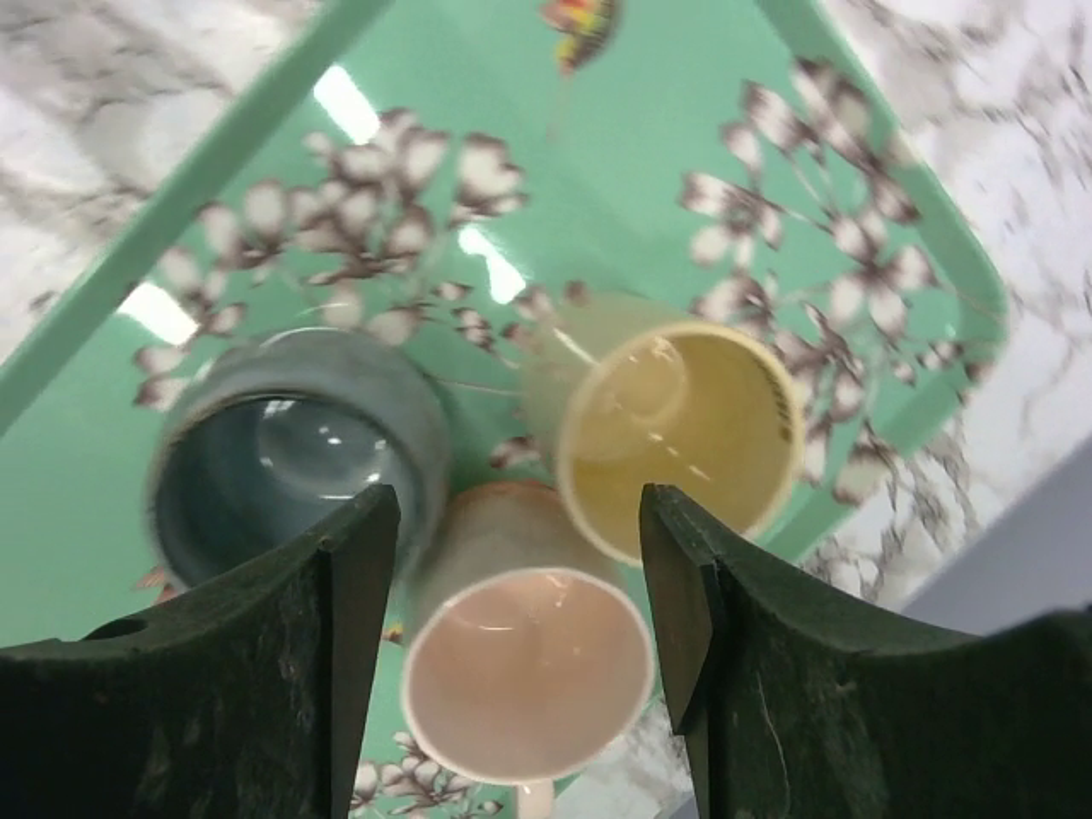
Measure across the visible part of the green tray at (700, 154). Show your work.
True span ≈ 38.1 cm
Edges: (33, 337), (972, 237)
Span in the image = sqrt((972 - 33)^2 + (337 - 237)^2) = 944 px
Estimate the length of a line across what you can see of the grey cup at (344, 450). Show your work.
True span ≈ 9.0 cm
Edges: (152, 464), (450, 443)
Span in the image = sqrt((450 - 152)^2 + (464 - 443)^2) = 299 px
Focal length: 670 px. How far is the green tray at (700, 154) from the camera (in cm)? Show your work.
Depth = focal length * true span / span in the image = 670 * 38.1 / 944 = 27.0 cm
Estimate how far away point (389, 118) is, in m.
0.253
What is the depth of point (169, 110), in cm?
24.3
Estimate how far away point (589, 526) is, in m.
0.207
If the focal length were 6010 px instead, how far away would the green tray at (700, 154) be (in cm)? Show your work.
Depth = focal length * true span / span in the image = 6010 * 38.1 / 944 = 242.6 cm
